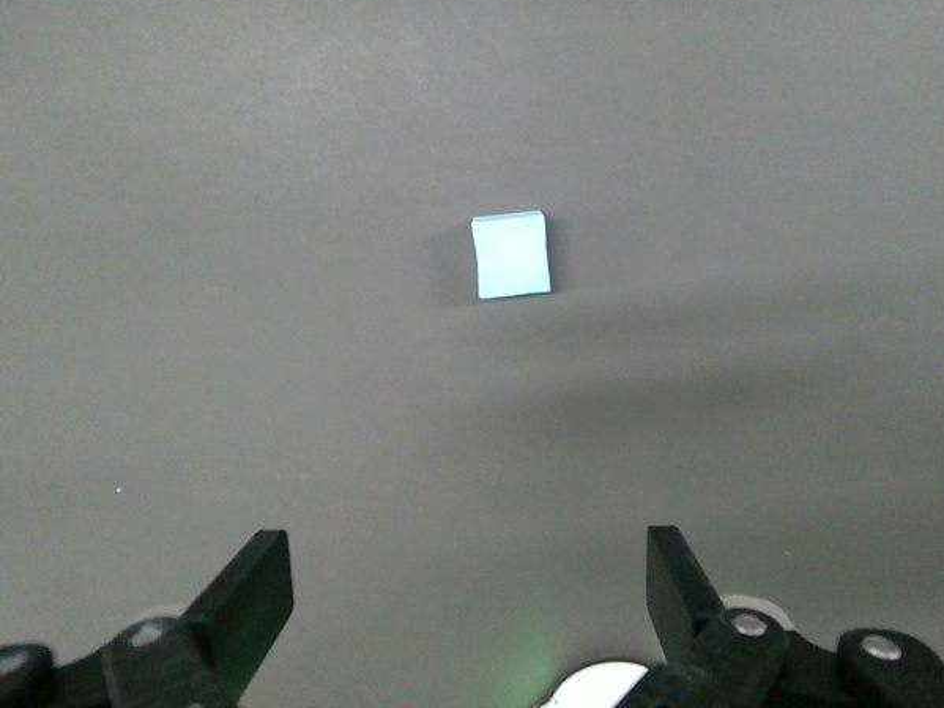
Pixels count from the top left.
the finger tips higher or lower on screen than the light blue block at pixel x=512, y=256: lower
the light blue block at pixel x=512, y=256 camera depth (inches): 19.5
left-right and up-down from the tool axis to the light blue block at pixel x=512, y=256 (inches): right by 0.5, up by 3.8
